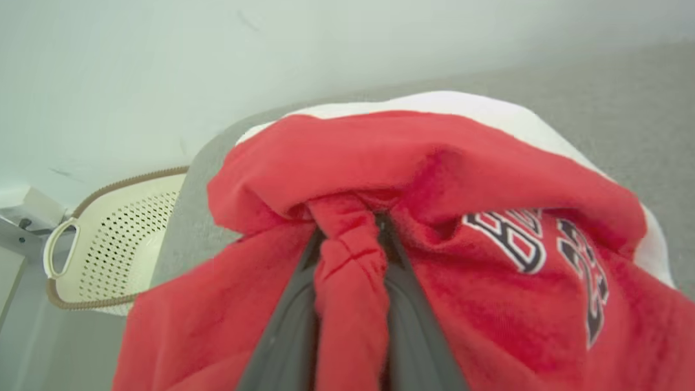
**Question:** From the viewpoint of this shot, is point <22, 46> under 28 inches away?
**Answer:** Yes

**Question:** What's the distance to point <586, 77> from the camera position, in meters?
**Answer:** 0.191 meters

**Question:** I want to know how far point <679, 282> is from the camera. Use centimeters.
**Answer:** 11.7 centimeters

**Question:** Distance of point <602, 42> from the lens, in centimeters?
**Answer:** 37.5 centimeters

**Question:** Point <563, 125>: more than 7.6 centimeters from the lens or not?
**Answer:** Yes

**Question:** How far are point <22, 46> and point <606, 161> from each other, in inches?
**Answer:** 20.5 inches

